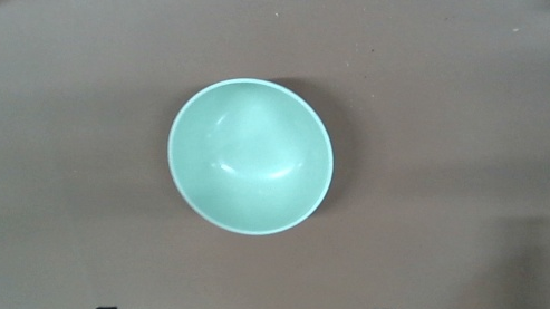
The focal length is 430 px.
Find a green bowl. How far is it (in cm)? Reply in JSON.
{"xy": [249, 146], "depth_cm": 40.1}
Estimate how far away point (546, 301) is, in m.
0.424
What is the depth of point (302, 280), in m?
0.455
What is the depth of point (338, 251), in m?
0.435
